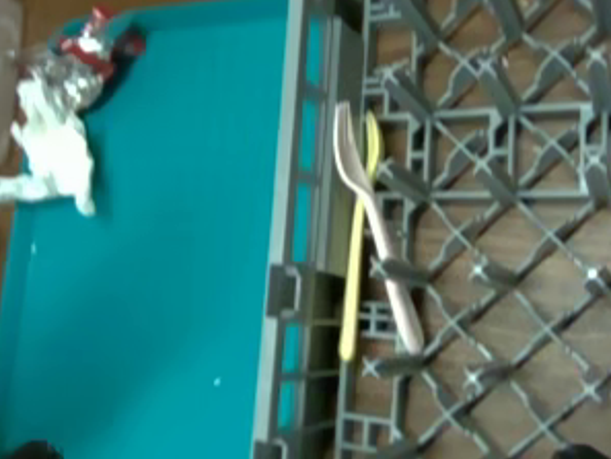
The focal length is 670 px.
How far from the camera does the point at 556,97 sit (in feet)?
1.322

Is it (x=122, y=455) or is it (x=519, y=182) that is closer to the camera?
(x=519, y=182)

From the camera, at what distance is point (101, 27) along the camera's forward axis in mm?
535

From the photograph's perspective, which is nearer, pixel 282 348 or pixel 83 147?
pixel 282 348

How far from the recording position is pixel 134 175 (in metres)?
0.553

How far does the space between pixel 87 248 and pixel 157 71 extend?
0.526 feet

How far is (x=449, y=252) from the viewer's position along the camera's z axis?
406mm

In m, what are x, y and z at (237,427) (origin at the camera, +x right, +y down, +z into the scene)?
(-0.048, 0.140, 0.474)

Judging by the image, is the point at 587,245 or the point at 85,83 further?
the point at 85,83

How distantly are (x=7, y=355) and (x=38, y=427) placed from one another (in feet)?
0.231

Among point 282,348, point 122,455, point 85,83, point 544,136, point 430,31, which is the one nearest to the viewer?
point 282,348

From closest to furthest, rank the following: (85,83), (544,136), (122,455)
1. (544,136)
2. (122,455)
3. (85,83)

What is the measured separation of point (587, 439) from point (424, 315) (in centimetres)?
11.4

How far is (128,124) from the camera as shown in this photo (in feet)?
1.851

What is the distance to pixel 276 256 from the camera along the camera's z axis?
0.369 m

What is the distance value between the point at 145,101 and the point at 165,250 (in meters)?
0.129

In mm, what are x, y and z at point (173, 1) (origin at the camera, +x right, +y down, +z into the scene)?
(-112, -194, 566)

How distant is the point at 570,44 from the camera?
0.390m

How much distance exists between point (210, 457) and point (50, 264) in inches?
9.01

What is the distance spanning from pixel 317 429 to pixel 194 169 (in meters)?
0.228

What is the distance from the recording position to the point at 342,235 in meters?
0.419

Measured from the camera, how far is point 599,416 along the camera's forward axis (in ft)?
1.204

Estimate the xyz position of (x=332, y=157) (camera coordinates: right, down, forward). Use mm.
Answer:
(16, -44, 409)
